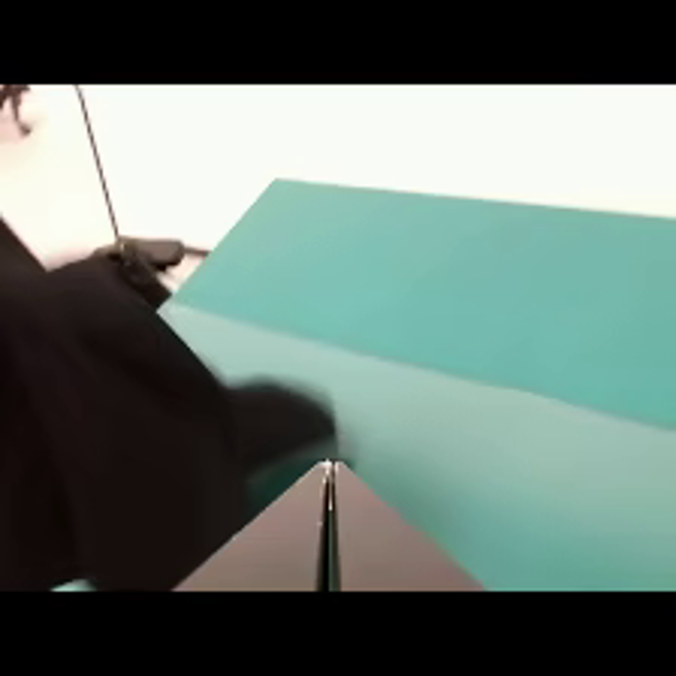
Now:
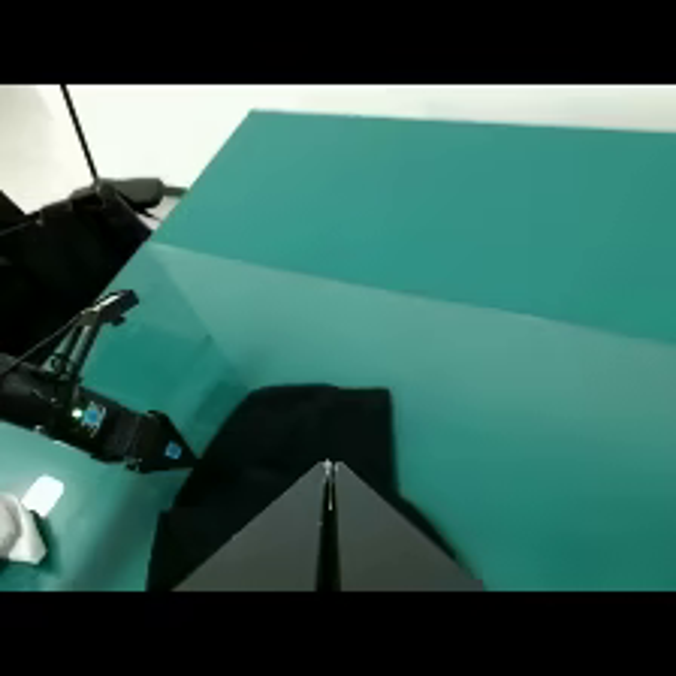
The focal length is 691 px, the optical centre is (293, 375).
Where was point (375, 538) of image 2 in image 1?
on the gripper
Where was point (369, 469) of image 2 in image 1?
hidden
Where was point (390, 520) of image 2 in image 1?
on the gripper
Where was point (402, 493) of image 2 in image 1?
hidden
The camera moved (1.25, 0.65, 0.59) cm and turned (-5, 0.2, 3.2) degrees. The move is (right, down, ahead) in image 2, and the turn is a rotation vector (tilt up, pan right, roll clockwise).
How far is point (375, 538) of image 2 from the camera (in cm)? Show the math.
In image 1: it moves with the camera, so can't triangulate
Estimated depth ≈ 12.2 cm
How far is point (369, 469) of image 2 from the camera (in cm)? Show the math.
In image 1: hidden, so can't triangulate
Estimated depth ≈ 69.5 cm
